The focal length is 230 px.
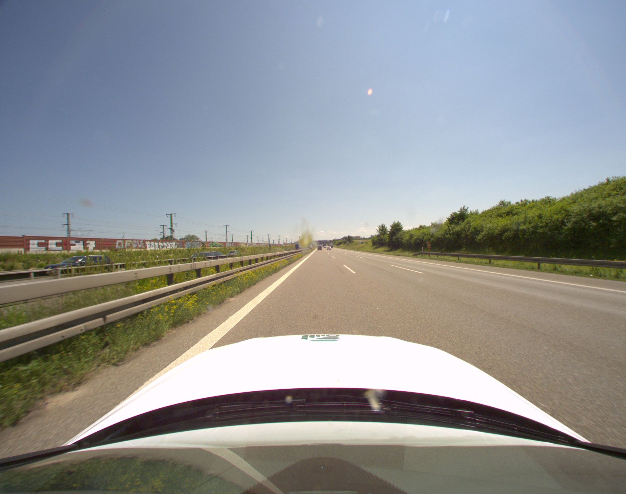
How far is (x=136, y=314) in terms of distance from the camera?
13.8ft

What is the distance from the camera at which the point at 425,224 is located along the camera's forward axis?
59126 mm

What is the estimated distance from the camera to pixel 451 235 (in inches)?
1480

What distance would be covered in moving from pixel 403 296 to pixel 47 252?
4746 centimetres

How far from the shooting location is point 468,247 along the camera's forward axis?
1394 inches

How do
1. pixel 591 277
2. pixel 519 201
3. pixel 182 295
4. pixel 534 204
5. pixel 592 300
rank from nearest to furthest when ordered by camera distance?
pixel 182 295 < pixel 592 300 < pixel 591 277 < pixel 534 204 < pixel 519 201

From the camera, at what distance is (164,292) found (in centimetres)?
479

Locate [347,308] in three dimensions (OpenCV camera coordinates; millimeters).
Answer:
(743, 1527, 5729)

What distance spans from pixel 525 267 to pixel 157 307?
1864 centimetres

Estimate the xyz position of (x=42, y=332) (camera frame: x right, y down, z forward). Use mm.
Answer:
(-3137, 977, 2677)

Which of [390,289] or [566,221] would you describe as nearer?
[390,289]

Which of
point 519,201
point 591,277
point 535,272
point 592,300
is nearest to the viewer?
point 592,300

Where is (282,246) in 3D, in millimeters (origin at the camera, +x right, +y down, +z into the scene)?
(-4379, 160, 29288)

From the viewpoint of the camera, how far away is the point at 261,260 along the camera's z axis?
1441 cm

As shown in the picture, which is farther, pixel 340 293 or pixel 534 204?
pixel 534 204

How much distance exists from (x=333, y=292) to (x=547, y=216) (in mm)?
24979

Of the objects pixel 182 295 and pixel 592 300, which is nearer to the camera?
pixel 182 295

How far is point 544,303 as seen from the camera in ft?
19.6

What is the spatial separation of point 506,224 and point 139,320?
35.7 meters

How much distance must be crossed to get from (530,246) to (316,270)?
85.1 ft

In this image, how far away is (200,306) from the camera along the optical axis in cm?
536

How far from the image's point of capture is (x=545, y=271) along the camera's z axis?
12752mm

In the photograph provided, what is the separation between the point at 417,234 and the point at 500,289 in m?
46.2
